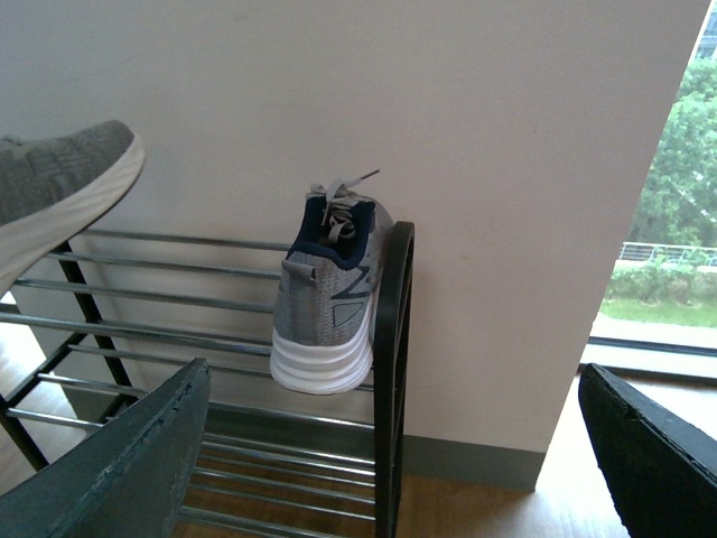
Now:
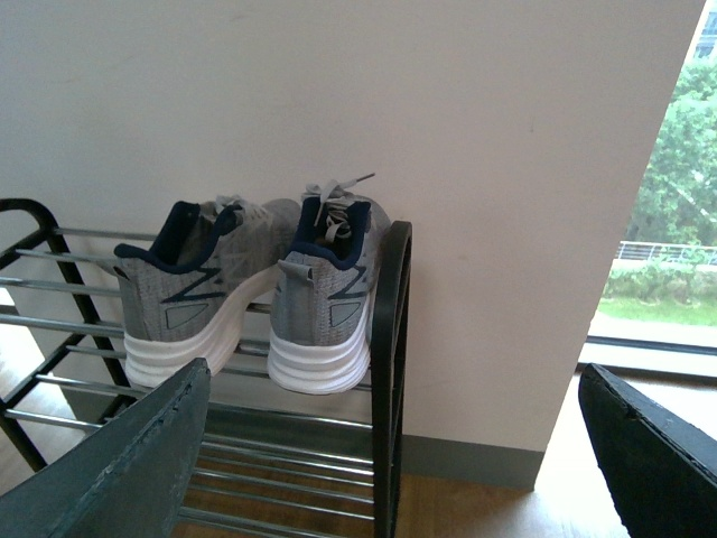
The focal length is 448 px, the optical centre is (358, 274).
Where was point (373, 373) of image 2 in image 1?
[376, 374]
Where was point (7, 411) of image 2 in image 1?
[9, 410]
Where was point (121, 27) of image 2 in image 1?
[124, 27]
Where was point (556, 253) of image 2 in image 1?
[558, 254]
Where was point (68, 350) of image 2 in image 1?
[70, 349]
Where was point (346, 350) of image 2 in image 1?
[349, 350]
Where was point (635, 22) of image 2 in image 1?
[639, 23]
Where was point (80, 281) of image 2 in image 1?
[82, 281]
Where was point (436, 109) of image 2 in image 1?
[439, 109]
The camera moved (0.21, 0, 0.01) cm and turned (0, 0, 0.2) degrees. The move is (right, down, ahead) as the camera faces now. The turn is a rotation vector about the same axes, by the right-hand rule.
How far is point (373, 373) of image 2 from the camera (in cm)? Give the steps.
Same point in image 1: (376, 374)
Lens distortion: small
Without the rotation = (376, 374) rotated by (0, 0, -0.2) degrees = (376, 374)
Disparity in x = 376 - 373 = 3 px, too small to triangulate
Estimated depth ≈ 37.9 cm
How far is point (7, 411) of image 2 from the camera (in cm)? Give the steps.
Same point in image 1: (9, 410)
Lens distortion: small
Without the rotation = (9, 410) rotated by (0, 0, -0.2) degrees = (9, 411)
Disparity in x = 9 - 7 = 2 px, too small to triangulate
Estimated depth ≈ 59.6 cm
